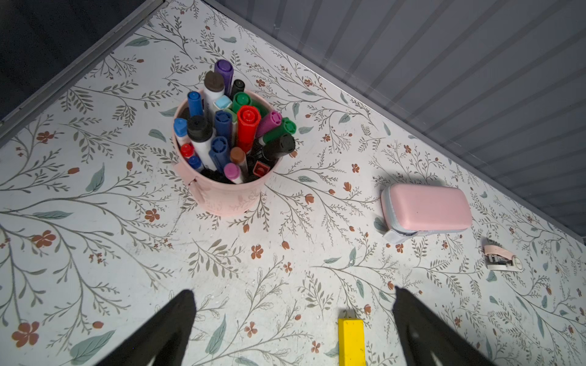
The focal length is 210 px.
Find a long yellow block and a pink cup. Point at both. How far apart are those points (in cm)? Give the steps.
Long yellow block: pixel (351, 327), depth ≈ 25.3 cm
Pink cup: pixel (218, 203), depth ≈ 20.9 cm
Difference in the image plane ≈ 20.8 cm
Depth difference = 25.3 - 20.9 = 4.4 cm
Straight-line distance = √(difference in the image plane² + depth difference²) = √(20.8² + 4.4²) = 21.3 cm
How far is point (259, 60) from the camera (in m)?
0.357
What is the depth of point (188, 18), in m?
0.336
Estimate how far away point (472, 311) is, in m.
0.341
